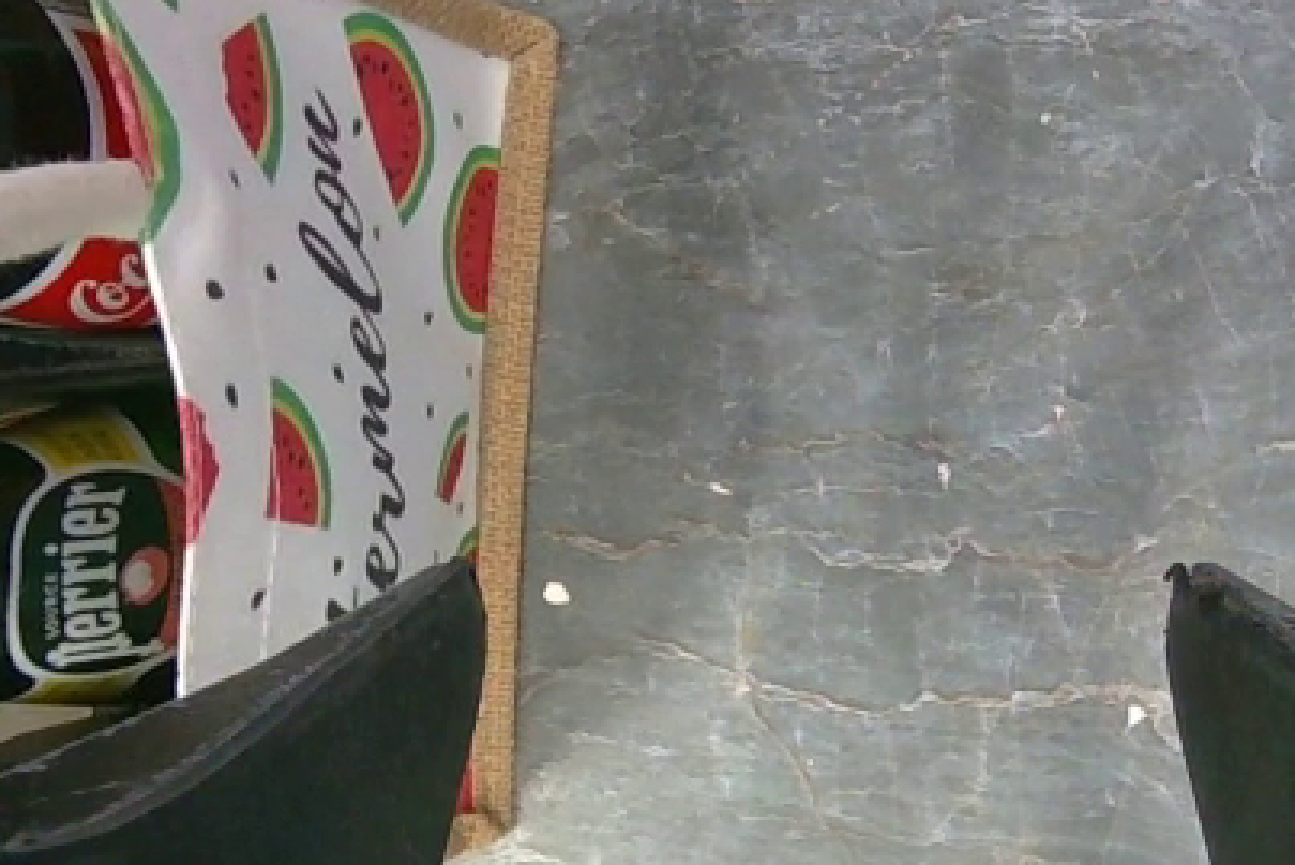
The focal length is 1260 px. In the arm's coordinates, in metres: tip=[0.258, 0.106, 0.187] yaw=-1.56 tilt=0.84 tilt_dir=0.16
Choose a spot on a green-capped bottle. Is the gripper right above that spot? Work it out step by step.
Green-capped bottle: pixel (11, 573)
Going straight down, the gripper lands at: (937, 484)
Offset right in the picture: about -0.150 m
Offset up in the picture: about -0.006 m
Picture right, in the arm's axes = (cos(yaw), sin(yaw)) = (cos(-1.56), sin(-1.56)) = (0.011, -1.000)
Picture up, in the arm's axes = (-sin(yaw), cos(yaw)) = (1.000, 0.011)
Move = offset right * picture right + offset up * picture up = -0.150 * (0.011, -1.000) + (-0.006) * (1.000, 0.011) = (-0.008, 0.150) m
Goal = tip + move = (0.258, 0.106) + (-0.008, 0.150) = (0.250, 0.256) m
Length of the move = sqrt((-0.008)^2 + 0.150^2) = 0.150 m
Lined up (within 0.02 m)? 0.150 >= 0.02, so no
